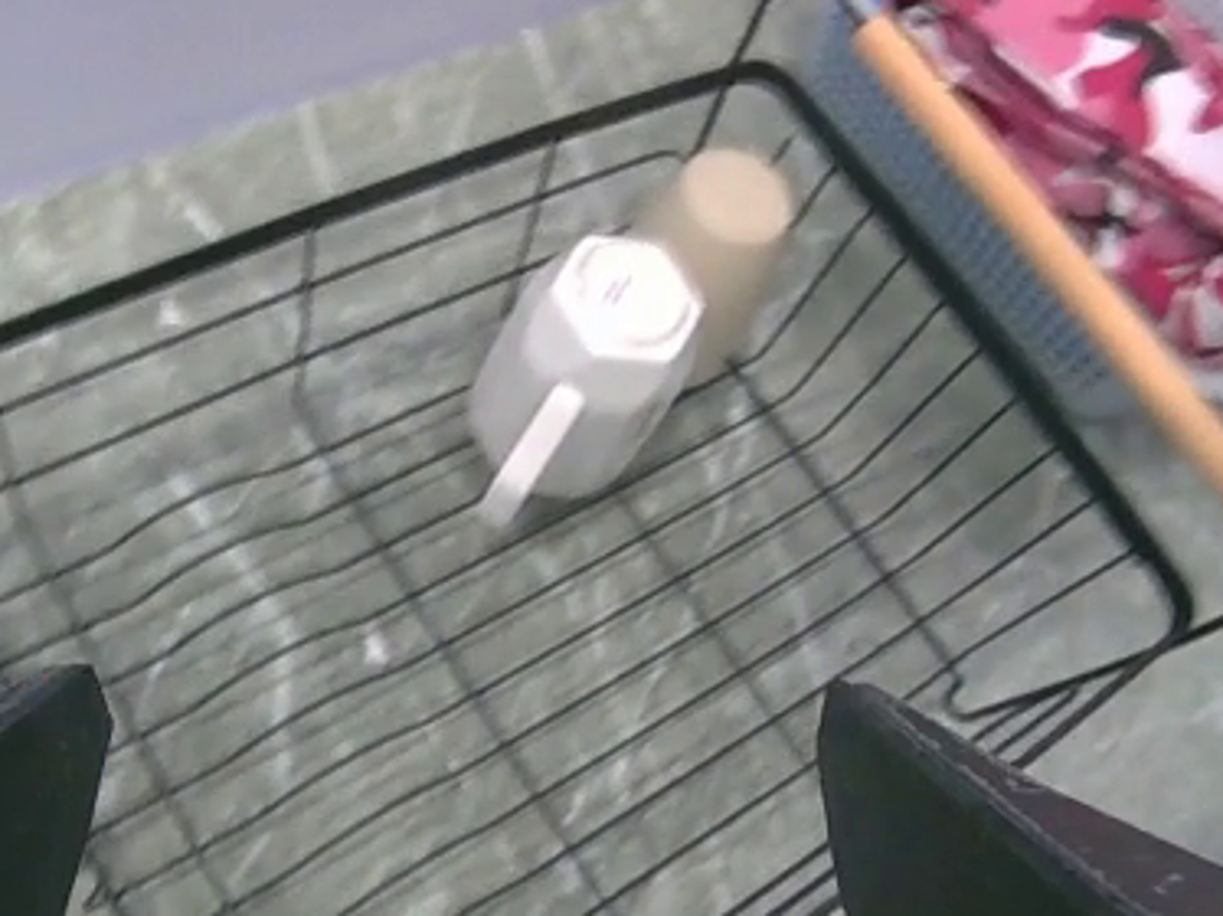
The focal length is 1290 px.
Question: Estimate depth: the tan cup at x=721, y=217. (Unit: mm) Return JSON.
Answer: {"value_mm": 554}

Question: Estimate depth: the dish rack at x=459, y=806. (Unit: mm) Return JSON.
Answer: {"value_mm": 559}

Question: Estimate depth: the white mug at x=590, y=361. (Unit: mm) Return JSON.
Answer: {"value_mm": 512}

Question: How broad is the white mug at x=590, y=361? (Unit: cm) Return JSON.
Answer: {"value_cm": 7.7}

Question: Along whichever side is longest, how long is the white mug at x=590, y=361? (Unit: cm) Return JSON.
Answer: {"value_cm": 13.4}

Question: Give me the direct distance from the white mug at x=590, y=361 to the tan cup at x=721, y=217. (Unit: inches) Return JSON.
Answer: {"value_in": 3.9}

